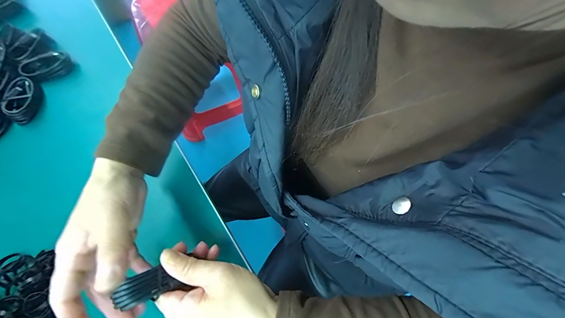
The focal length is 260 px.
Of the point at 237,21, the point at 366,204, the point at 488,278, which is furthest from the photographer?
the point at 237,21

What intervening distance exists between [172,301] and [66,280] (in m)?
0.086

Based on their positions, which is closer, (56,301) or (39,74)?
(56,301)

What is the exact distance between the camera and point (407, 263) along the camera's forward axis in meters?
0.113

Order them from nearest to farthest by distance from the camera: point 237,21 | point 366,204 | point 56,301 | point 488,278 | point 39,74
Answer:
point 488,278 < point 366,204 < point 237,21 < point 56,301 < point 39,74

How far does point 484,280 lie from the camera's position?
0.314 ft

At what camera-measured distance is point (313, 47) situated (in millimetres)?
184

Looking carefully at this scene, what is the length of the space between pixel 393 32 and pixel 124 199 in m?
0.241

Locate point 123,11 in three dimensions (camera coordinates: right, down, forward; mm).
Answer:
(-855, -792, 1415)

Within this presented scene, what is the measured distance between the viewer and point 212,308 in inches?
8.40

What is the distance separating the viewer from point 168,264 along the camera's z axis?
234mm

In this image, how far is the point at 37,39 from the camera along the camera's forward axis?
444mm

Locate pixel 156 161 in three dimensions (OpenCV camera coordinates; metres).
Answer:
(-0.140, 0.003, 0.294)

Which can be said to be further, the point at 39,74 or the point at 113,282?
the point at 39,74

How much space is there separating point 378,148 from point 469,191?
0.225 ft

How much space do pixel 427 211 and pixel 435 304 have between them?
0.044m

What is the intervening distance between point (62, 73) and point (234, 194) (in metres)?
0.385

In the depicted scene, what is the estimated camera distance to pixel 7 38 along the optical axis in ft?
1.403

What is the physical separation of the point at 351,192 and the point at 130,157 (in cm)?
21.3

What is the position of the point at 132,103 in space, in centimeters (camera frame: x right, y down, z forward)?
(-15.4, -5.8, 27.2)

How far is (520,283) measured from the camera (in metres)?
0.091

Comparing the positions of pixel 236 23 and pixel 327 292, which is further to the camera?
pixel 327 292

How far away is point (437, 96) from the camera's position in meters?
0.150
